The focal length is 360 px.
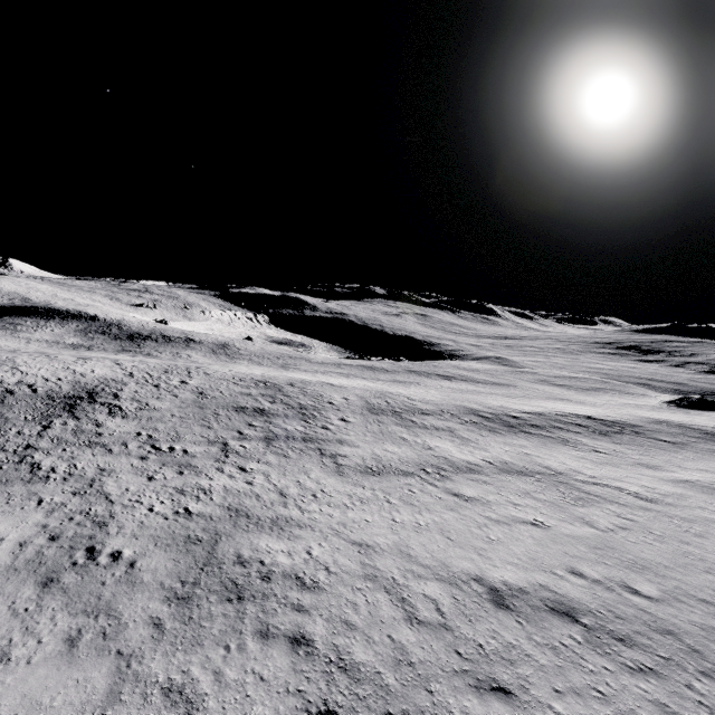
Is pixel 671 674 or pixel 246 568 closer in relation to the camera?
pixel 671 674

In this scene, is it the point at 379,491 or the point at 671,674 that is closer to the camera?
the point at 671,674

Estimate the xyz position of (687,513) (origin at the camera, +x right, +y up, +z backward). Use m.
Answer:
(17.60, -8.31, -19.06)

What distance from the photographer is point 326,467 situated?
2309 centimetres

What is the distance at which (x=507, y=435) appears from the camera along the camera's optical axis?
111 ft

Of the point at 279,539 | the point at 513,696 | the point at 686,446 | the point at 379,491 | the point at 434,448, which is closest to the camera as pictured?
the point at 513,696

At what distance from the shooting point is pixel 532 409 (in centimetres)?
4494

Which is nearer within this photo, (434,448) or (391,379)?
(434,448)

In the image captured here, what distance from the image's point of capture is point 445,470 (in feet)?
78.6

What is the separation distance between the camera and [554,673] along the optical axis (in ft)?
29.5

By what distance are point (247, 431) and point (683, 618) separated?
2584 centimetres

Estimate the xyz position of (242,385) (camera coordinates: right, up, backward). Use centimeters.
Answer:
(-1342, -334, -4191)

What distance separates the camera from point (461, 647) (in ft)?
31.8

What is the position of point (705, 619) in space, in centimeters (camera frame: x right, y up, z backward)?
(1075, -810, -1105)

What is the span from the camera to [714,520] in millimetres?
18344

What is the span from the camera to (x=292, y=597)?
11.5 meters

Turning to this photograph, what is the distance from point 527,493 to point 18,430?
110 ft

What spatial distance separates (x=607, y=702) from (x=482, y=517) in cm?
915

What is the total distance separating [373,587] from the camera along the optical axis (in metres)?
12.1

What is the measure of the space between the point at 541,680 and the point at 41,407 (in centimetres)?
3662

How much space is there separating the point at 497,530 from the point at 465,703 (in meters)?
8.98

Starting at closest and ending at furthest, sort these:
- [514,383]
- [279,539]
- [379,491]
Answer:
[279,539]
[379,491]
[514,383]

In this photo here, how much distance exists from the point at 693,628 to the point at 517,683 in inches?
253
